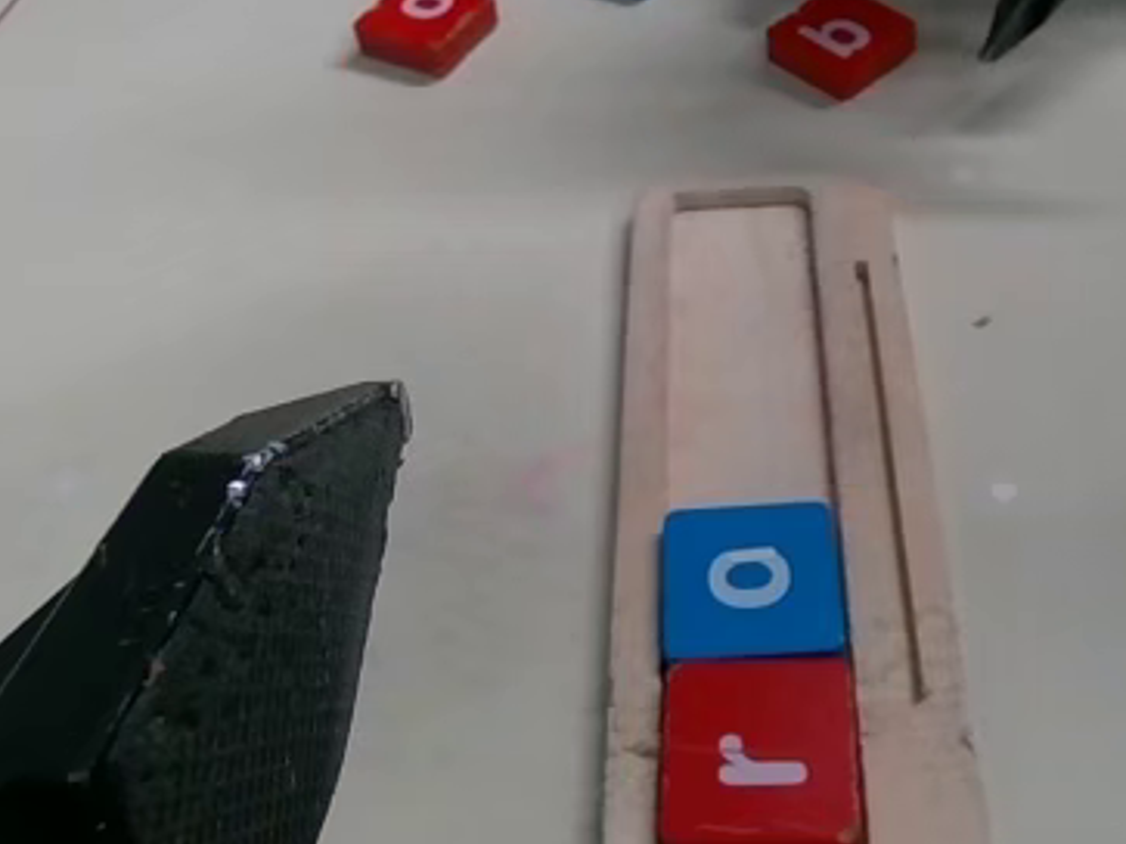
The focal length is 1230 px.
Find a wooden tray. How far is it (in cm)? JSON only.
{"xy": [770, 389], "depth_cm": 25.3}
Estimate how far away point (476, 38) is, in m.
0.35
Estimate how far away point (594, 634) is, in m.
0.22
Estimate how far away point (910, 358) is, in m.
0.26
